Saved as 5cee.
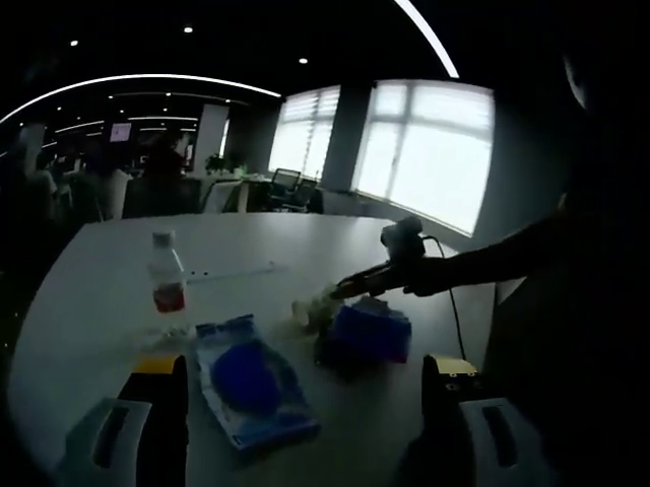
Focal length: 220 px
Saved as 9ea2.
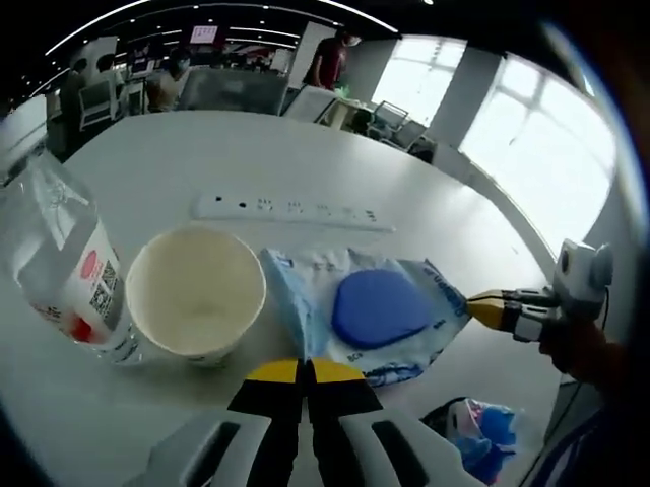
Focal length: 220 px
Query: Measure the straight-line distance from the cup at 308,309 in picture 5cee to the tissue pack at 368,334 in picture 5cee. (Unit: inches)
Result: 4.7
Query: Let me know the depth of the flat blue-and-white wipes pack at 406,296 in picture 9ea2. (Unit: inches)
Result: 7.1
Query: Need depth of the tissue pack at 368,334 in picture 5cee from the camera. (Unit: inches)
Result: 12.5
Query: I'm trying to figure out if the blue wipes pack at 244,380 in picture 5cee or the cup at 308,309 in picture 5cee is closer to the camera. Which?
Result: blue wipes pack
